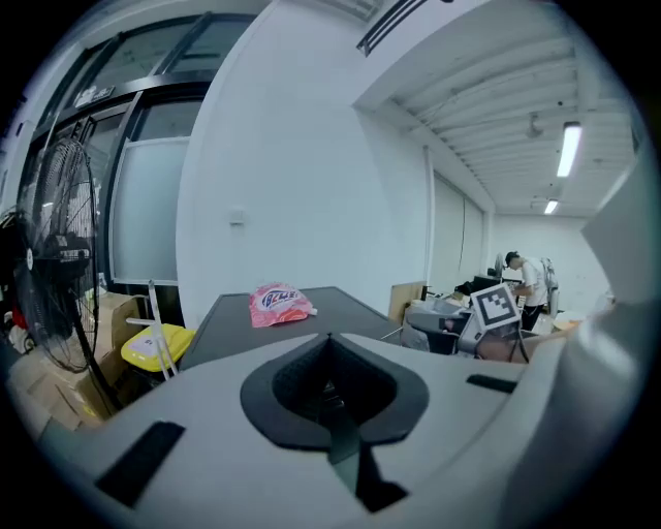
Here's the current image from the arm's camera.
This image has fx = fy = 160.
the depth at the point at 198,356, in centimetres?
25.4 cm.
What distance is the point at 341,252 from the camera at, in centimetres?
118.5 cm.
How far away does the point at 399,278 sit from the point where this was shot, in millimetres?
1509 mm.
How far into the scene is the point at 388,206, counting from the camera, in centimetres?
133.9 cm.
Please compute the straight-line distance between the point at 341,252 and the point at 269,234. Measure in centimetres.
54.3 cm.
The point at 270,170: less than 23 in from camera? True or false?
False.
